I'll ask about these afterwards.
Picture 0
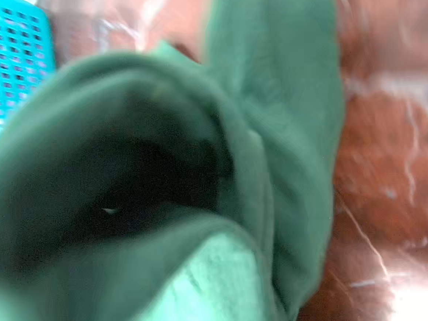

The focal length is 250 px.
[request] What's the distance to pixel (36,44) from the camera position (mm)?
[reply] 412 millimetres.
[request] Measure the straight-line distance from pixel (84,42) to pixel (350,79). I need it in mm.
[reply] 325 millimetres.
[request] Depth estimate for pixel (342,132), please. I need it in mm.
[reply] 105 millimetres.
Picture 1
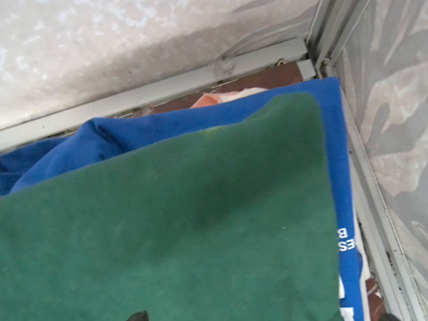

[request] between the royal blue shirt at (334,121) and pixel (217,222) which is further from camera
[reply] The royal blue shirt at (334,121).
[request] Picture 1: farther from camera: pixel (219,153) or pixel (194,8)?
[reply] Pixel (194,8).
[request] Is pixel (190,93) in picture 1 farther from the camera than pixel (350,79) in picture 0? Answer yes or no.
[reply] Yes.
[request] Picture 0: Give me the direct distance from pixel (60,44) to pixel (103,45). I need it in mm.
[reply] 153 millimetres.
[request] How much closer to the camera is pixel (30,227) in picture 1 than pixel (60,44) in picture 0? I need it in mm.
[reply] 278 millimetres.
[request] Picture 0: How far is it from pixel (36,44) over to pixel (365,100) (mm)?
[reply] 453 millimetres.
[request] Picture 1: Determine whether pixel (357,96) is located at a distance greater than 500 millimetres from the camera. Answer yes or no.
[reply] No.
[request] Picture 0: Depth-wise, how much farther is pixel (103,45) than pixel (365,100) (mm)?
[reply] 198 millimetres.
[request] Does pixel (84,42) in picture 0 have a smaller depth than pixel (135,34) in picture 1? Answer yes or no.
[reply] No.
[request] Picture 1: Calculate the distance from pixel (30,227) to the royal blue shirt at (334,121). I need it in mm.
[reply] 191 millimetres.
